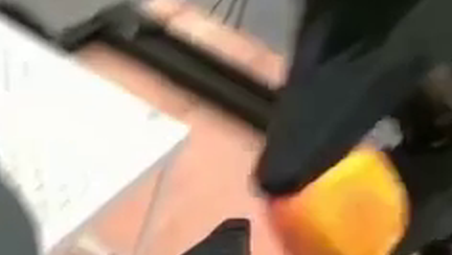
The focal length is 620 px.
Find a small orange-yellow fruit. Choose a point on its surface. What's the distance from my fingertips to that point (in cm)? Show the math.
Where the fingertips would meet: pixel (376, 243), depth ≈ 11.0 cm
Small orange-yellow fruit: pixel (341, 221), depth ≈ 12.5 cm
Forward = object depth - fingertip depth = 12.5 - 11.0 = 1.5 cm
Right of the fingertips ≈ -0.6 cm
Down from the fingertips ≈ -0.2 cm
Distance = √(forward² + right² + down²) = √(1.5² + (-0.6)² + (-0.2)²) = 1.6 cm
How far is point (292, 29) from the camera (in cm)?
289.2
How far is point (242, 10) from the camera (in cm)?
289.1
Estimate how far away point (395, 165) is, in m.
0.178
